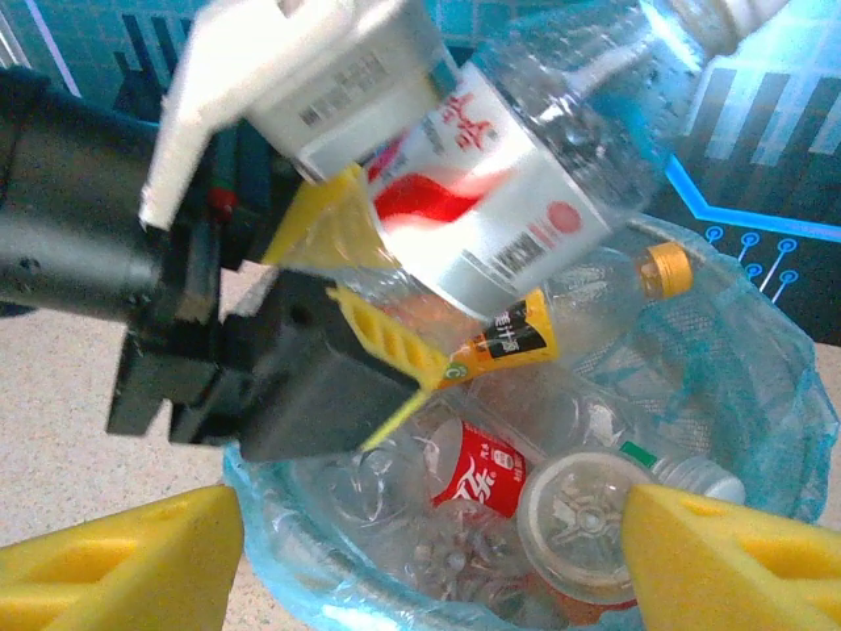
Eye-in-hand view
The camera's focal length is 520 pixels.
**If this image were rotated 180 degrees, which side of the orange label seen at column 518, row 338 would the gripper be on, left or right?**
Right

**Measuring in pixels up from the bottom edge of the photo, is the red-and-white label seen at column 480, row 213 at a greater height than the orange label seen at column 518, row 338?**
Yes

